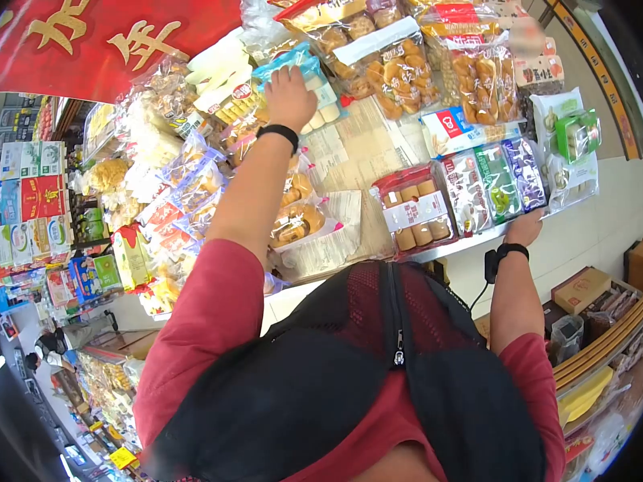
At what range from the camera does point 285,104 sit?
0.379m

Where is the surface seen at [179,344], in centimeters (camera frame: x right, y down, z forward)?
(-11.6, 8.7, 16.7)

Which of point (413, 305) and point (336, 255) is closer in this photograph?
point (413, 305)

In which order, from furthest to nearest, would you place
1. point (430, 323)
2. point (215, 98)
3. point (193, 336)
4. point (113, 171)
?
point (113, 171)
point (215, 98)
point (430, 323)
point (193, 336)

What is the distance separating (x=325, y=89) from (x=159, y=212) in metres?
0.556

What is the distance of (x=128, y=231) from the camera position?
635 mm

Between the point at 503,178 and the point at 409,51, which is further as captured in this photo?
the point at 503,178

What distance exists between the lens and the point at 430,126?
1.473ft

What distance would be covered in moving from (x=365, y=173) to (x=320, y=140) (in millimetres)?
138

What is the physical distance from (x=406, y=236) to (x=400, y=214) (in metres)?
0.046

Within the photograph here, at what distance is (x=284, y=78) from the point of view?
0.390 metres

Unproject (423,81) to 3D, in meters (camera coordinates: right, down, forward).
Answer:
(0.216, -0.328, 0.402)

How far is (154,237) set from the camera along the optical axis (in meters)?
0.639

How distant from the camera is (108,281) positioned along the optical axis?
4.538ft

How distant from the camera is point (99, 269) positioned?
1310 mm

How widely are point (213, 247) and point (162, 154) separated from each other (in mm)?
438

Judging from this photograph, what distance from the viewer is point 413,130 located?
50.4 centimetres

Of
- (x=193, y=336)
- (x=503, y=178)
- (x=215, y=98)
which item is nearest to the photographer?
(x=193, y=336)

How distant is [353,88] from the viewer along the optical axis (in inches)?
18.75

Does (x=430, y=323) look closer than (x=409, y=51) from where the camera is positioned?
Yes

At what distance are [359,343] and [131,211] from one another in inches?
31.55

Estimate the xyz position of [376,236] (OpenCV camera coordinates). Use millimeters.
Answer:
(130, -10, 578)

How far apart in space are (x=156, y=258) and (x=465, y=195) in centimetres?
84.7
